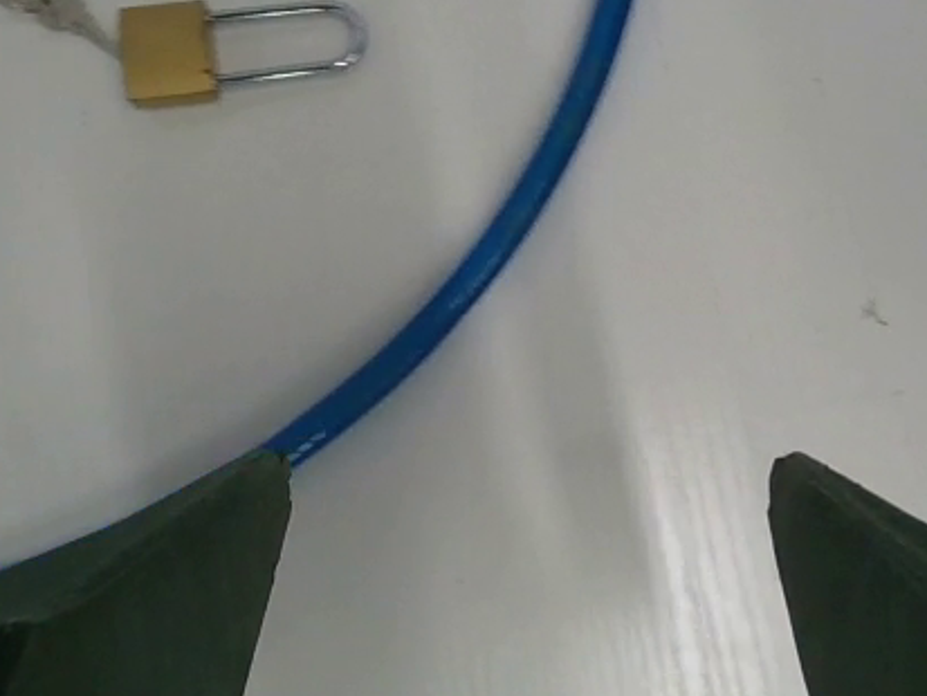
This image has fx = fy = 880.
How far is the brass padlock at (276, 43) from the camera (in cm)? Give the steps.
Actual span ≈ 7.3 cm
Edges: (122, 59), (366, 35)
Span in pixels = √((366 − 122)² + (59 − 35)²) = 245 px
Distance = focal length × actual span ÷ span in pixels = 880 × 7.3 ÷ 245 = 26.2 cm
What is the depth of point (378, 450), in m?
0.261
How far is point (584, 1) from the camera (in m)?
0.275
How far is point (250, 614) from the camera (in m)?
0.132
